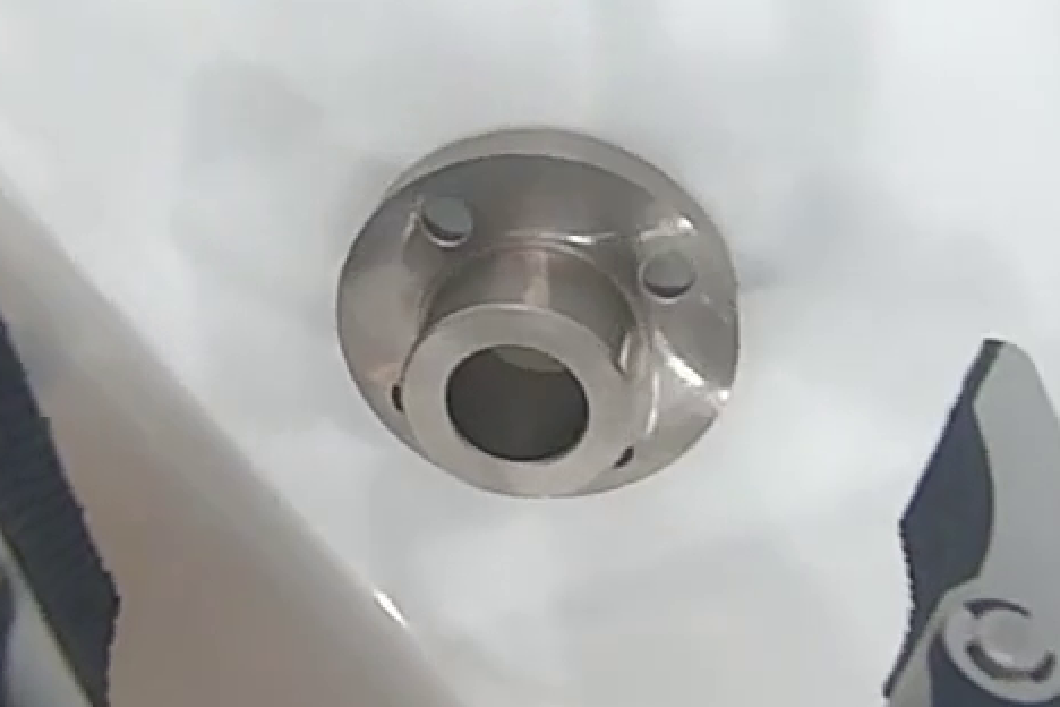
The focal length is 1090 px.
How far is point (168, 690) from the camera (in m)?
0.158
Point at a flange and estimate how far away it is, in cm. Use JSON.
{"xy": [537, 341], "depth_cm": 13.0}
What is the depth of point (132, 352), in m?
0.172
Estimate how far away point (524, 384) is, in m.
0.138
